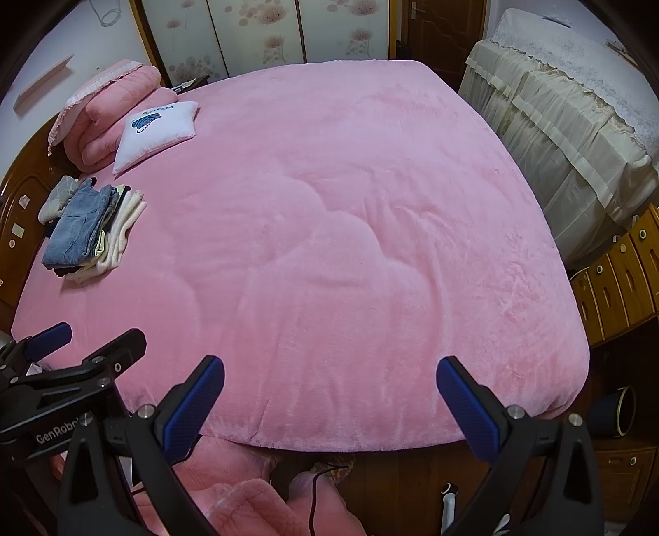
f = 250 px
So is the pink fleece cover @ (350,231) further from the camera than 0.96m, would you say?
nope

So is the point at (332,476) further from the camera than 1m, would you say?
nope

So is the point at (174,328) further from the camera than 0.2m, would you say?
yep

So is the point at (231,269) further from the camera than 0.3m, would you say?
yep

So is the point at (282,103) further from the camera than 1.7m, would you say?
nope

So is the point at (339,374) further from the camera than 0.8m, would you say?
nope

